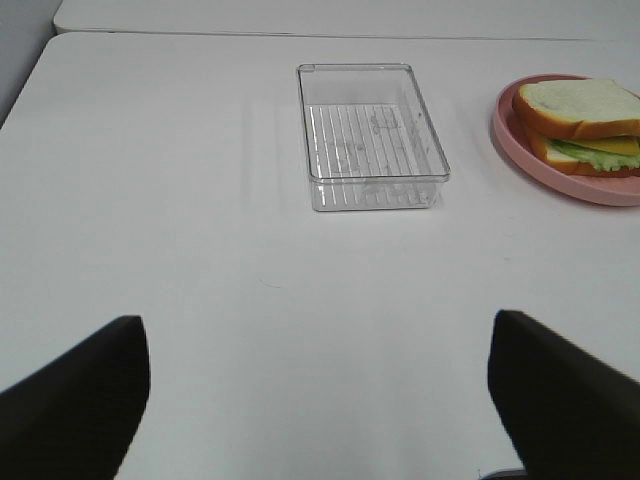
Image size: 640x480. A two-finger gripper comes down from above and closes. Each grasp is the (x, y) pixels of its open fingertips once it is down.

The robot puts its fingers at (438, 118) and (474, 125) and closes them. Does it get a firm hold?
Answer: No

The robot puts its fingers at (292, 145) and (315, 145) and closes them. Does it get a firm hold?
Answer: Yes

